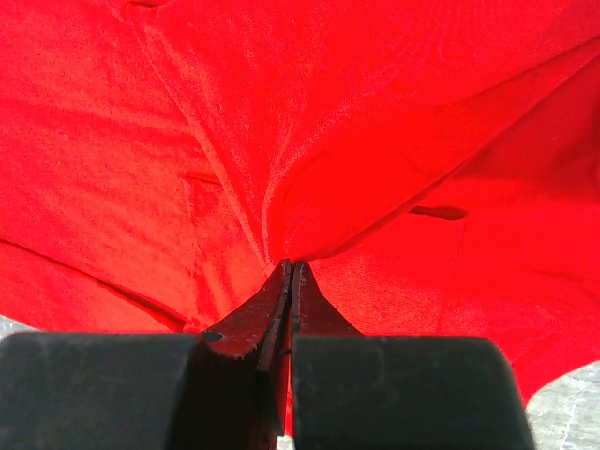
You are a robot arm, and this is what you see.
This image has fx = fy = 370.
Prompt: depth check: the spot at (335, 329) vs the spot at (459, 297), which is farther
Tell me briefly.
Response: The spot at (459, 297) is the more distant one.

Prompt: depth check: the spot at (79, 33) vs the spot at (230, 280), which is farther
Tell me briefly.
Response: The spot at (230, 280) is the more distant one.

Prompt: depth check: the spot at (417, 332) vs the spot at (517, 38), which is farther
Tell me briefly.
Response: The spot at (417, 332) is the more distant one.

